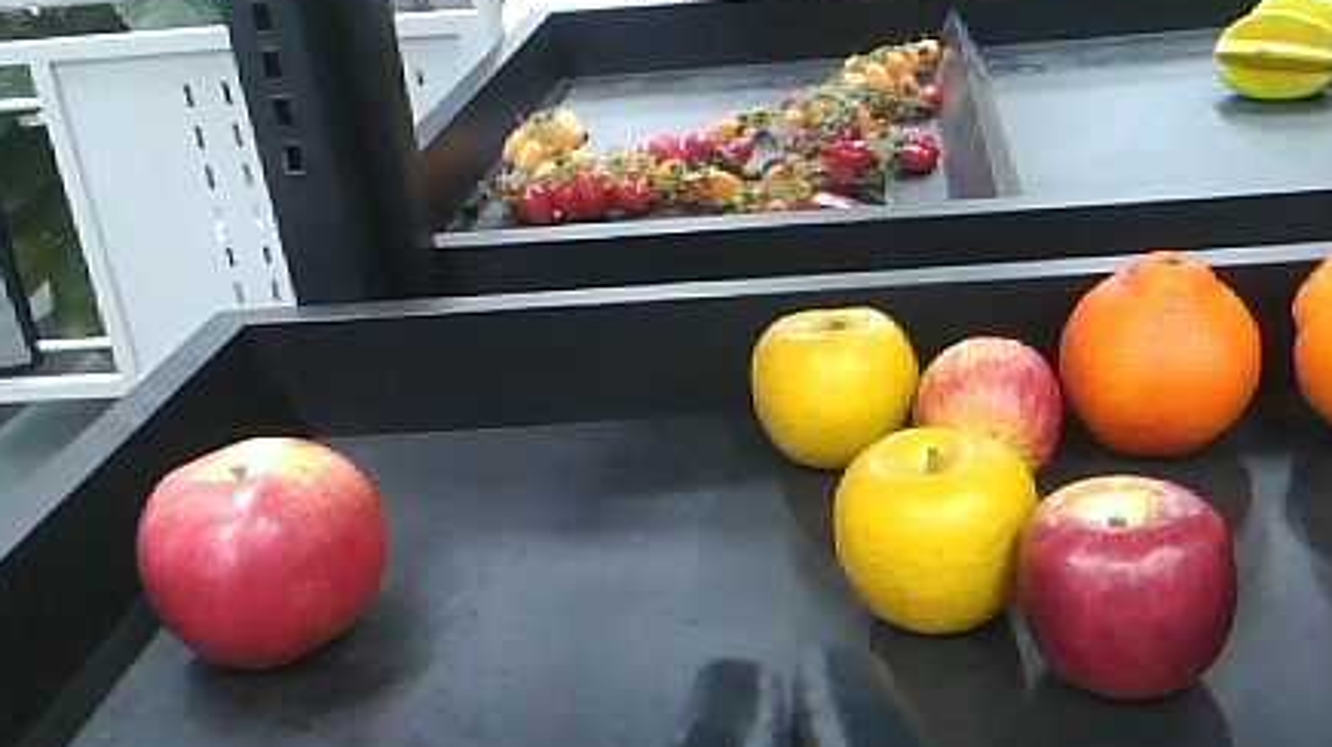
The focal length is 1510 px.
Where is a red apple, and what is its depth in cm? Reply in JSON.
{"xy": [1122, 552], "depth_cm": 54.2}
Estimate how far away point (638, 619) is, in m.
0.647
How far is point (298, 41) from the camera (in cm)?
78.9
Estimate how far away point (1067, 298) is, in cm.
78.7
